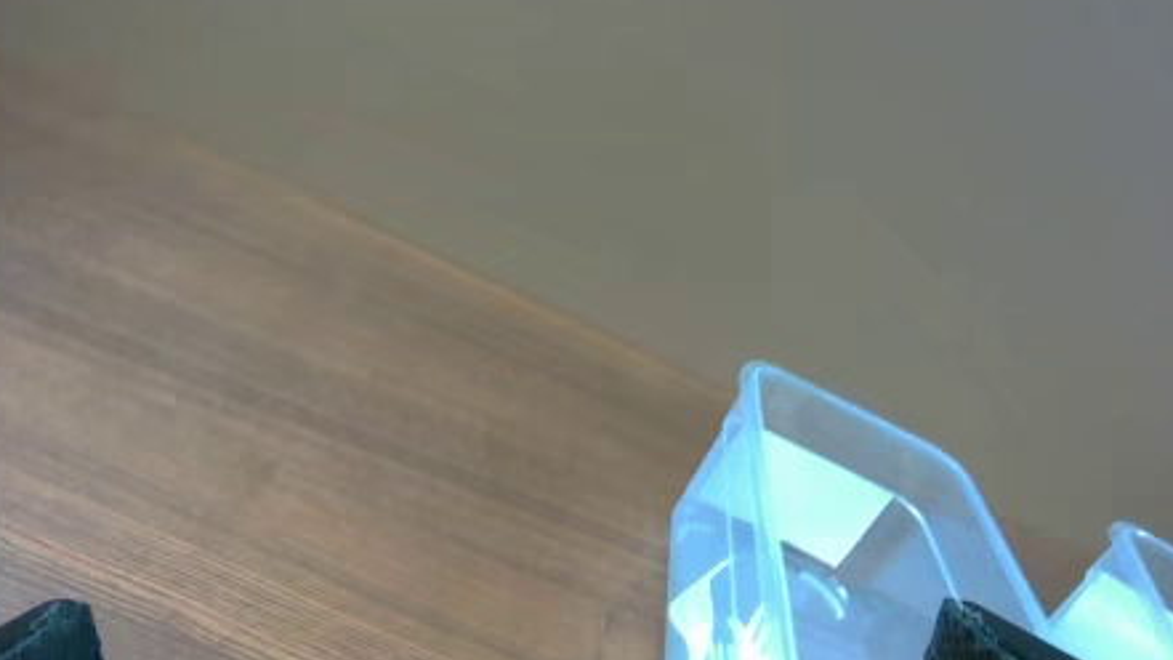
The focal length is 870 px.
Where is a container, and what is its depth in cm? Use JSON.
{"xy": [831, 525], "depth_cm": 48.3}
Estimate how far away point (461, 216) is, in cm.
62.0
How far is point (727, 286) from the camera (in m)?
0.62
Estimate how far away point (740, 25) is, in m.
0.53
